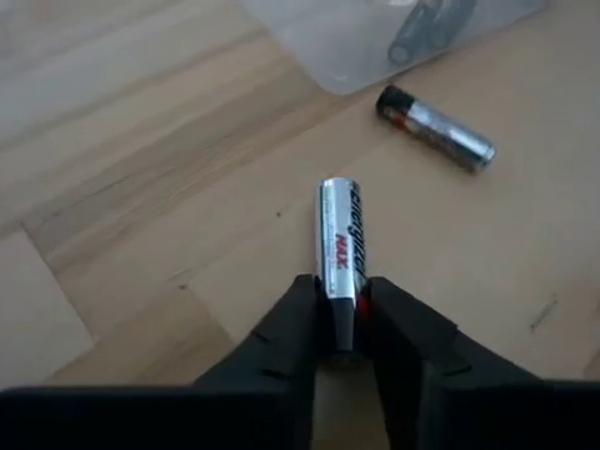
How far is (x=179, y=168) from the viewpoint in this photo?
10.9 centimetres

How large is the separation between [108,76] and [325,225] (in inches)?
3.24

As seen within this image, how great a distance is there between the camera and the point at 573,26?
15.1 cm

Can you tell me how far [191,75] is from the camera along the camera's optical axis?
12.4cm

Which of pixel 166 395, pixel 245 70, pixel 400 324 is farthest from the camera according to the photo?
pixel 245 70

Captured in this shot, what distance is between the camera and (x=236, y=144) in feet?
0.373

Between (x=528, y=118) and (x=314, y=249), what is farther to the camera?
(x=528, y=118)

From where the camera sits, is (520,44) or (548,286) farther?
(520,44)

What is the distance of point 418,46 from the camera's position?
0.454ft

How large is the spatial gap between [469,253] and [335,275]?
0.040 metres

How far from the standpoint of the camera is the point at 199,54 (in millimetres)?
128

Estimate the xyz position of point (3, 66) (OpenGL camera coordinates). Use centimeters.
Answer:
(-8.9, 4.7, -11.9)

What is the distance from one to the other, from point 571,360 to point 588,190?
0.052 meters

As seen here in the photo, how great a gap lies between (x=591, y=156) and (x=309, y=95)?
0.088 meters

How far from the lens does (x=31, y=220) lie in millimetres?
98

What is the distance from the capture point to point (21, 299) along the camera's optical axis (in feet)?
0.294

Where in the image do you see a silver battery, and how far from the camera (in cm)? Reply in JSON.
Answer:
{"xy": [340, 254], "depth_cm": 8.9}

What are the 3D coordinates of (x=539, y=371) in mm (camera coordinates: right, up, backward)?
(55, -34, -93)
